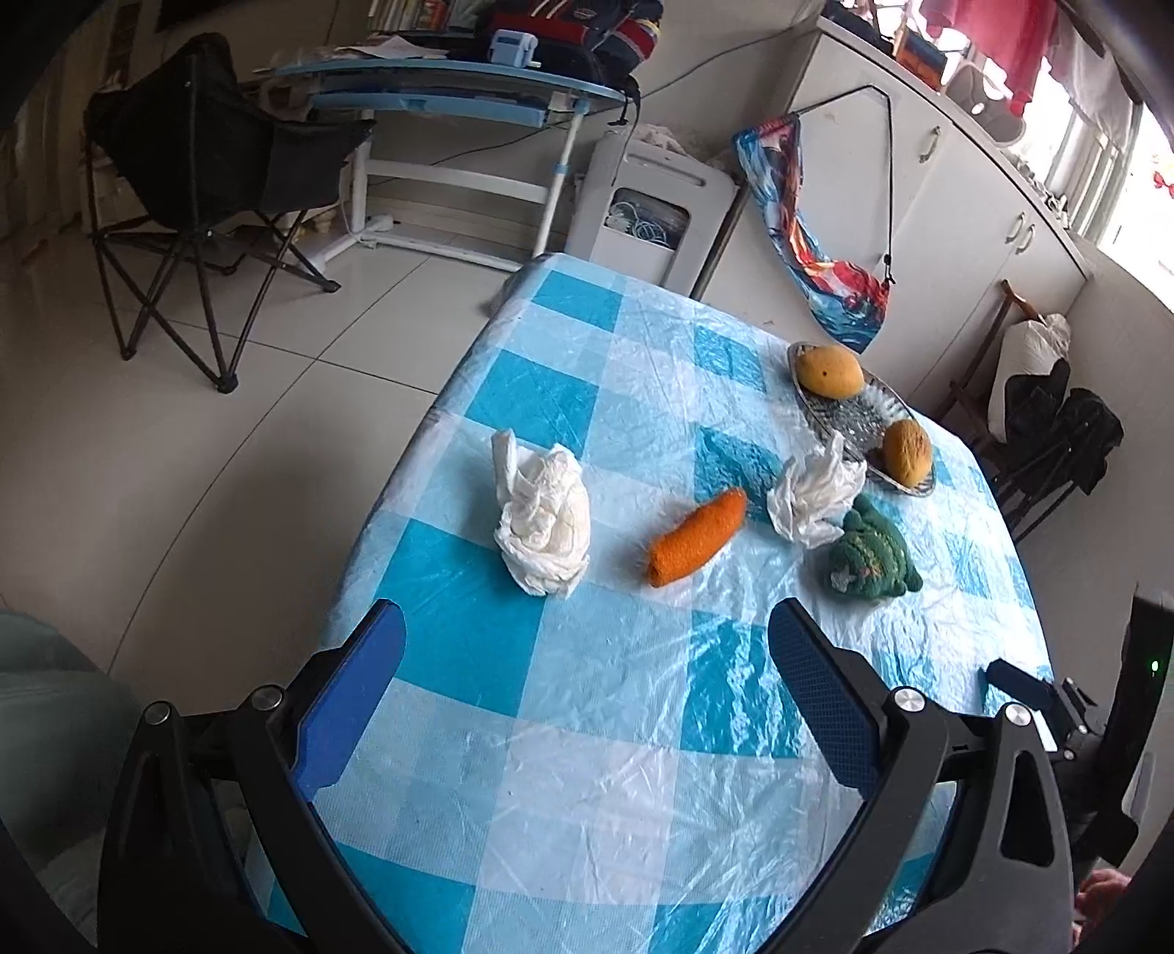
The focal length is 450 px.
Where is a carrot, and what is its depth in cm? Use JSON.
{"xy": [698, 540], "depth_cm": 16.8}
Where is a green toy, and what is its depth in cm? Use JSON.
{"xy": [874, 558], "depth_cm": 18.1}
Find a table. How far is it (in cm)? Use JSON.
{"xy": [588, 808], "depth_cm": 10.8}
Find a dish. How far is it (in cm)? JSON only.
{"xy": [859, 423], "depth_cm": 30.6}
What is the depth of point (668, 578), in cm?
15.8
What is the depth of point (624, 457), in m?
0.205
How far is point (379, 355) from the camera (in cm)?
83.8
